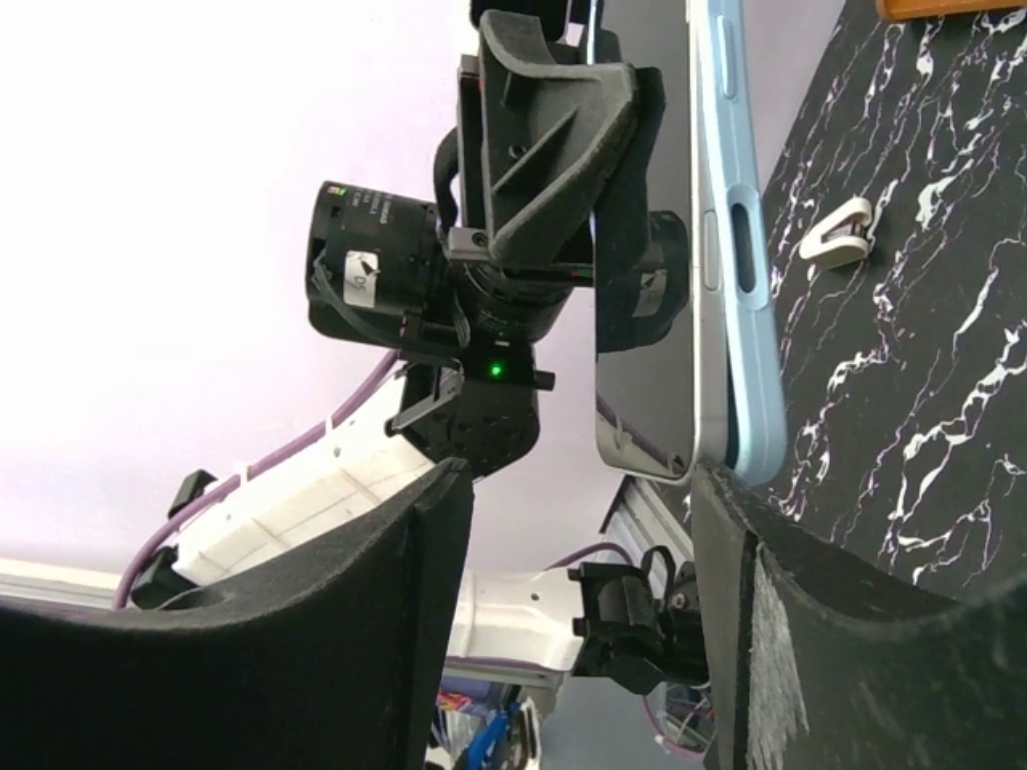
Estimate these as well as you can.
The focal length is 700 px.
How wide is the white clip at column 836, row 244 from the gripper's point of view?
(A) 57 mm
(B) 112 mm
A
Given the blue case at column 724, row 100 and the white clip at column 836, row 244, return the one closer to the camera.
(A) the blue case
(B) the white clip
A
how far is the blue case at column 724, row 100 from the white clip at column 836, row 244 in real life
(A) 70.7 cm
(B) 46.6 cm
B
